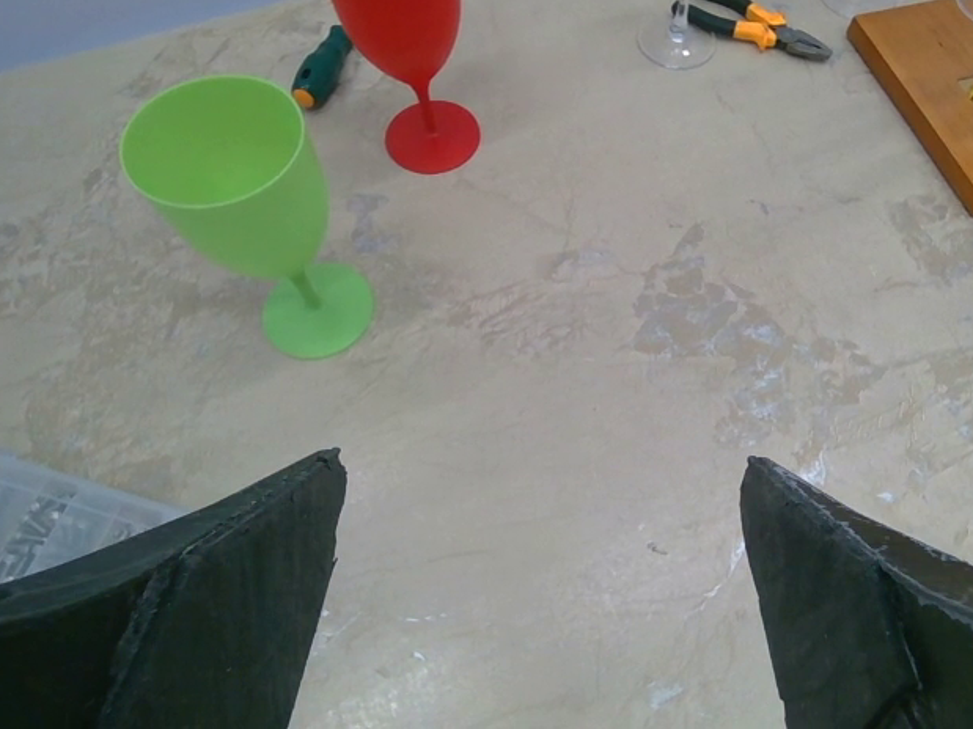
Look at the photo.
In OpenGL-style texture coordinates with v = 0 at the bottom of the image, which has the greater v, the red goblet at (400, 10) or the green goblet at (219, 159)?
A. the red goblet
B. the green goblet
Answer: A
Viewing this photo the right way up, on which side of the green goblet at (219, 159) does the red goblet at (400, 10) appear: left or right?
A. left
B. right
Answer: B
Which way should the plastic box at (7, 517) slide to get farther from the centre of the photo, right or left?
A. left
B. right
Answer: A
If the two objects switched spots, which would shift left in the camera's view, the green goblet at (219, 159) or the red goblet at (400, 10)?
A. the red goblet
B. the green goblet
Answer: A
After rotating the image 180 degrees, would the red goblet at (400, 10) be shown lower than the green goblet at (219, 159)?
A. no
B. yes
Answer: B
